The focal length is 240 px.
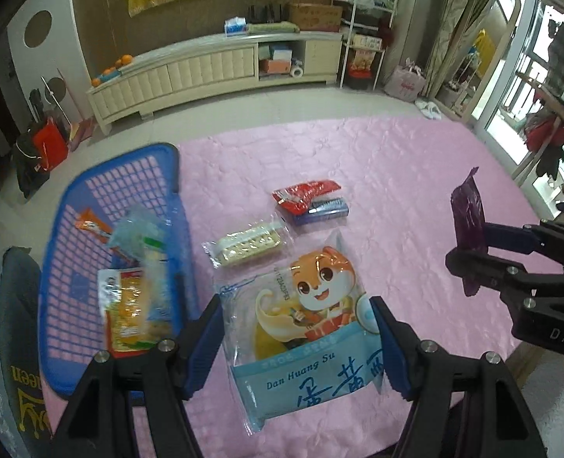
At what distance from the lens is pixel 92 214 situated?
25.0 centimetres

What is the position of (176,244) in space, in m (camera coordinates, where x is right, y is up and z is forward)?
(-0.083, -0.012, 0.174)

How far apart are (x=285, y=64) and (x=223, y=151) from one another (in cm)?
127.3

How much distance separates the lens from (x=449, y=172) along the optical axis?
40.9cm

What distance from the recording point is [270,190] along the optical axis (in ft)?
1.201

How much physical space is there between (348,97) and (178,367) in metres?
1.703

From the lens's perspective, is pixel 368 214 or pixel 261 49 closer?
pixel 368 214

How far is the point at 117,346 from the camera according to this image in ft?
0.681

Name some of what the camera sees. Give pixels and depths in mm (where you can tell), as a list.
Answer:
- blue basket [109, 191]: 256 mm
- clear-wrapped biscuit pack [249, 244]
- pink quilted cloth [370, 160]: 412 mm
- cartoon squirrel [312, 324]: 91 mm
- blue packet [327, 212]: 321 mm
- red packet [304, 196]: 328 mm

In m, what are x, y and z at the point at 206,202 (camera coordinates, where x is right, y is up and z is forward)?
(-0.115, 0.041, 0.353)

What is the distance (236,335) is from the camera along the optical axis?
0.096 meters

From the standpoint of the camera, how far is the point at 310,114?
4.110 feet

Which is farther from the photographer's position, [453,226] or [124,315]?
[453,226]

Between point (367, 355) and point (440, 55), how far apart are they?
2.137 metres

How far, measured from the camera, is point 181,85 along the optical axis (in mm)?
1193

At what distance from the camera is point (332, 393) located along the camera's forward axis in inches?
3.12

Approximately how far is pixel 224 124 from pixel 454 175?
3.727 feet

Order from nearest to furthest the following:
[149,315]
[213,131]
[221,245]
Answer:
[149,315], [221,245], [213,131]
